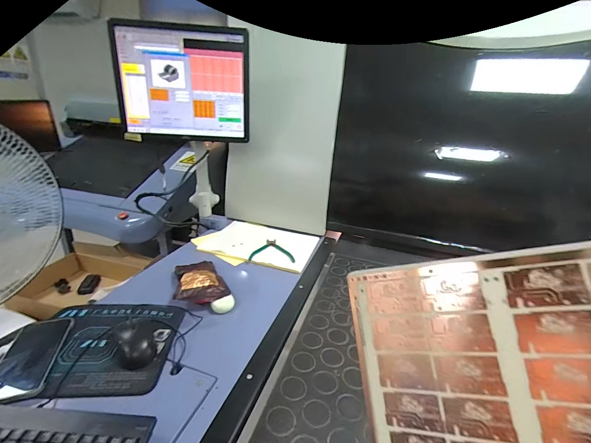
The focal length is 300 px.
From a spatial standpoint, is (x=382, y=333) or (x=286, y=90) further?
(x=286, y=90)

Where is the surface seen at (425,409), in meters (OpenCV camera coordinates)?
(0.082, 0.120, 0.189)

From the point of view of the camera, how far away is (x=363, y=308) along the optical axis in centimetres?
21.7

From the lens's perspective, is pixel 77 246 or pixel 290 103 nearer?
pixel 290 103

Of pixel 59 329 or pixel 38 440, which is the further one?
pixel 59 329

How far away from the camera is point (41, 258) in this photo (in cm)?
81.7

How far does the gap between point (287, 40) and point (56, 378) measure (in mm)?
893

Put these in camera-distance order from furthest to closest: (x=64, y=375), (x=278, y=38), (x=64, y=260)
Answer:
(x=64, y=260) > (x=278, y=38) > (x=64, y=375)

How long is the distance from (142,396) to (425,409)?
15.91 inches

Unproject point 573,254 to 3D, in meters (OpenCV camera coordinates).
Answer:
(0.148, 0.018, 0.158)

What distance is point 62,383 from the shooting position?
43.4 cm

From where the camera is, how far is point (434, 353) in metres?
0.189

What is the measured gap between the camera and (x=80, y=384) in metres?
0.435

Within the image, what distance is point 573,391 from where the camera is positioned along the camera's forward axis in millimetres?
153

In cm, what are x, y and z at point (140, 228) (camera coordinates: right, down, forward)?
(-76.4, 3.4, 146.2)

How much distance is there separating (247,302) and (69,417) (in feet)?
1.119

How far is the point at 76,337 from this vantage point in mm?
511

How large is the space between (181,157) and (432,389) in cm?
184.4

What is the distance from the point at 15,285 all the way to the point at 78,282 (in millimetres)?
379

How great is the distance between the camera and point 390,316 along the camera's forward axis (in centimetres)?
20.5

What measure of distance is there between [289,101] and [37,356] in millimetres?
831

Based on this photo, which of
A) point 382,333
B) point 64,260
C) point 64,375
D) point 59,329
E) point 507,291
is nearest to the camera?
point 507,291

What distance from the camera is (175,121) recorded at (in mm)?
878
